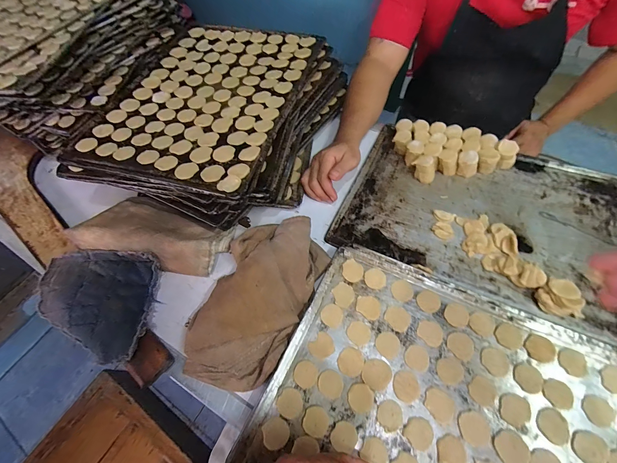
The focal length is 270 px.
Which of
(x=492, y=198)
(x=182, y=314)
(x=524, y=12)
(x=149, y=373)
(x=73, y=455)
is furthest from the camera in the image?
(x=73, y=455)

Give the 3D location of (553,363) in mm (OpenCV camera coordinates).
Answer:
(298, 160, 331)

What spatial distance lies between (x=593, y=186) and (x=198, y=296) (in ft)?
2.320

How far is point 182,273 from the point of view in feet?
1.461

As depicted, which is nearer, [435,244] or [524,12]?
[435,244]

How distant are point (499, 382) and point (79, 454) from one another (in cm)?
114.9

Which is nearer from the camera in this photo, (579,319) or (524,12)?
(579,319)

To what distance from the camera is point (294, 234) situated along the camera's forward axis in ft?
1.362

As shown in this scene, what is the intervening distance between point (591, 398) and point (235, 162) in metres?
0.534

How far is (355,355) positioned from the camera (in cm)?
35.5

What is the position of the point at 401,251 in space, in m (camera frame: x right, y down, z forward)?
(0.152, 0.033, 0.448)

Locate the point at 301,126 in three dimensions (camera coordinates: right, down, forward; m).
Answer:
(-0.014, -0.207, 0.534)

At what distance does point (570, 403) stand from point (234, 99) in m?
0.644

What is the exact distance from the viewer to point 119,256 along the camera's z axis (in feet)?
1.434

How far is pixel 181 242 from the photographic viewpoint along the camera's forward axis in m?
0.428

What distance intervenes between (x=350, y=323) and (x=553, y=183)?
18.01 inches

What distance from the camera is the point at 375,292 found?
15.58 inches

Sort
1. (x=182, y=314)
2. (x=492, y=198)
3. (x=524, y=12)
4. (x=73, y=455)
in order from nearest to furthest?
(x=182, y=314) < (x=492, y=198) < (x=524, y=12) < (x=73, y=455)

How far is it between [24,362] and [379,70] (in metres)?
1.660

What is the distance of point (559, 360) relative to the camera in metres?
0.332

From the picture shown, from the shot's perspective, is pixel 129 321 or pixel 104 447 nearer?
pixel 129 321

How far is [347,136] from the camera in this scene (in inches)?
20.75

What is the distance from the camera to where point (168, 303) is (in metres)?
0.429
